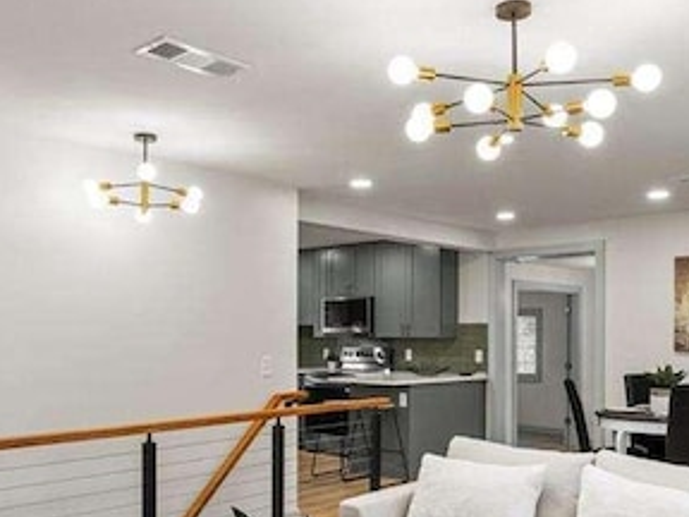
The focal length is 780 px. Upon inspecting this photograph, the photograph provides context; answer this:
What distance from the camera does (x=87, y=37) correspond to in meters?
3.10

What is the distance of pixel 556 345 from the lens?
9.99 metres

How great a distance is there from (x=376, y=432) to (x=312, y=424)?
2772mm

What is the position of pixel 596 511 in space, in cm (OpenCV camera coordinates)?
(94, 94, 277)

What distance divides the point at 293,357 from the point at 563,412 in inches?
200

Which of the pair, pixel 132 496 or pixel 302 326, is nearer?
pixel 132 496

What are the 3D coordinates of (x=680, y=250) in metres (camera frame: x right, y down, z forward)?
(2.93, -0.07, 6.68)

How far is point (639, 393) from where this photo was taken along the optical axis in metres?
6.18

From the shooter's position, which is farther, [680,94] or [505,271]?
[505,271]

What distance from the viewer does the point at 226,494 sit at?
5240 millimetres

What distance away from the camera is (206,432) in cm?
517

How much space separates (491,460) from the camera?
3351 millimetres

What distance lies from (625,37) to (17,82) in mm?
2580

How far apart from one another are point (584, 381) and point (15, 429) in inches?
261

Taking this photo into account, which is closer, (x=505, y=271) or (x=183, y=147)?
(x=183, y=147)

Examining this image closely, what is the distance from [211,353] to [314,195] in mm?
1601

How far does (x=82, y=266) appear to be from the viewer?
4707 mm

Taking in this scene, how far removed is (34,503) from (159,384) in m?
1.01

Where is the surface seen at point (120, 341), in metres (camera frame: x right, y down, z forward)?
(-1.35, 0.52, 4.83)

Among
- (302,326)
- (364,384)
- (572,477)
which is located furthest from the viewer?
(302,326)

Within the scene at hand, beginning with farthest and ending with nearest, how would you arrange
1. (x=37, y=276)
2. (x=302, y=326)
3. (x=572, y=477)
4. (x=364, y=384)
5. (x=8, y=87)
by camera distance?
(x=302, y=326) → (x=364, y=384) → (x=37, y=276) → (x=8, y=87) → (x=572, y=477)

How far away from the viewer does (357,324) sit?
28.3ft

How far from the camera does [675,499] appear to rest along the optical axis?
2599mm
